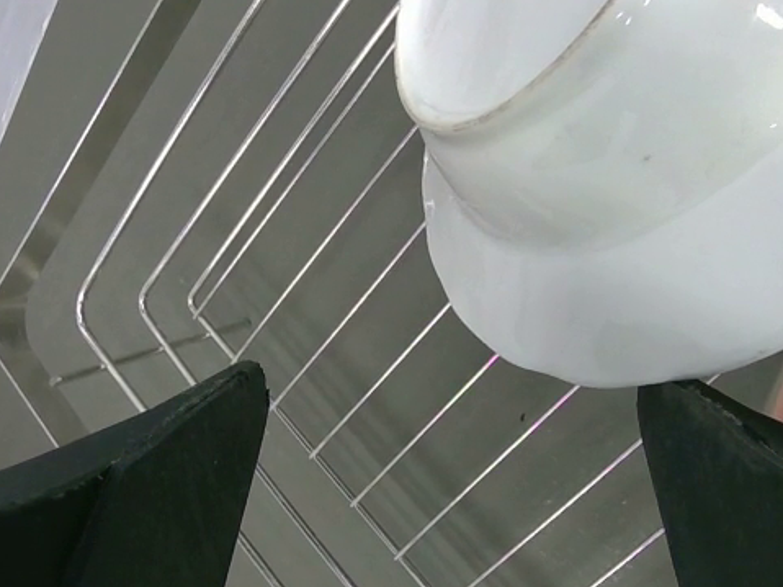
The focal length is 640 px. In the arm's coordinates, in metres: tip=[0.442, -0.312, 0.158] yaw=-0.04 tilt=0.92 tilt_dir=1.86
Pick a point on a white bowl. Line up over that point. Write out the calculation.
White bowl: at (682, 193)
Where the gripper would land: (574, 333)
Gap right in the image ~ 0.052 m
Gap up in the image ~ 0.037 m
Image right, in the arm's axes = (cos(yaw), sin(yaw)) = (cos(-0.04), sin(-0.04)) = (0.999, -0.040)
Image up, in the arm's axes = (-sin(yaw), cos(yaw)) = (0.040, 0.999)
Move = gap right * image right + gap up * image up = 0.052 * (0.999, -0.040) + 0.037 * (0.040, 0.999) = (0.053, 0.035) m
Target = tip + move = (0.442, -0.312) + (0.053, 0.035) = (0.495, -0.277) m
Distance to move = sqrt(0.053**2 + 0.035**2) = 0.064 m
Lined up before moving (within 0.02 m)? 0.064 >= 0.02, so no
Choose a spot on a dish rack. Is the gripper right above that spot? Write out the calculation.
Dish rack: at (128, 309)
Where the gripper would land: (574, 333)
Gap right in the image ~ -0.256 m
Gap up in the image ~ 0.007 m
Image right, in the arm's axes = (cos(yaw), sin(yaw)) = (cos(-0.04), sin(-0.04)) = (0.999, -0.040)
Image up, in the arm's axes = (-sin(yaw), cos(yaw)) = (0.040, 0.999)
Move = gap right * image right + gap up * image up = -0.256 * (0.999, -0.040) + 0.007 * (0.040, 0.999) = (-0.255, 0.017) m
Target = tip + move = (0.442, -0.312) + (-0.255, 0.017) = (0.187, -0.295) m
Distance to move = sqrt((-0.255)**2 + 0.017**2) = 0.256 m
Lined up (within 0.02 m)? 0.256 >= 0.02, so no
